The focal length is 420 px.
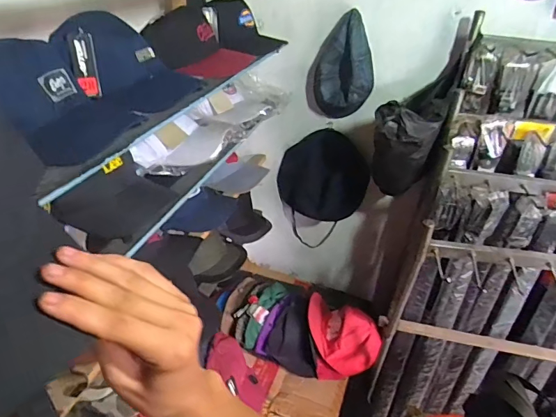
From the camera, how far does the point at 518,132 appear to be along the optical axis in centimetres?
90.9

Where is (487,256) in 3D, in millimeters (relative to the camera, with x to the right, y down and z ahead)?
(406, 94, 811)

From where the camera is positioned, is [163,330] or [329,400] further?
[329,400]

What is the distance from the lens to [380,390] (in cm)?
128.0

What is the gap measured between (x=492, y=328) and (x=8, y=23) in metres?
1.206

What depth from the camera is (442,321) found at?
102.2 centimetres

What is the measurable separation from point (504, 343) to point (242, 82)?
0.884 m

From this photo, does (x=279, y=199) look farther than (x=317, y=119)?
Yes

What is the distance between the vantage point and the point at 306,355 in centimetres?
113.1

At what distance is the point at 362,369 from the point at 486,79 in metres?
0.767

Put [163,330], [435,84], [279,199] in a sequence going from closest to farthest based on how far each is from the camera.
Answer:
[163,330]
[435,84]
[279,199]

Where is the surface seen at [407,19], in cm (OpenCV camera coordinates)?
(31.9, -46.3, 102.6)

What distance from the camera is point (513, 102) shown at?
93.9 cm

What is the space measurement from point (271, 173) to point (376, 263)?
0.457 metres

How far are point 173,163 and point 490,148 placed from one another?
0.673 m

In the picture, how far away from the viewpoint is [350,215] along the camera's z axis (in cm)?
128.5

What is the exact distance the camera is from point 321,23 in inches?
42.31

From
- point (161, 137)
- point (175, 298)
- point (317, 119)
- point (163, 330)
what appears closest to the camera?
point (163, 330)

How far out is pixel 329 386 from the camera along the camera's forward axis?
1099 mm

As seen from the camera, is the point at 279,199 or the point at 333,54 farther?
the point at 279,199

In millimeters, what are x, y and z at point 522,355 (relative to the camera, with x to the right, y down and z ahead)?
(568, 342, 968)

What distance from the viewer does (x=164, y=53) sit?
32.40 inches

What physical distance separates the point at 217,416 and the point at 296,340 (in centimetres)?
83.0
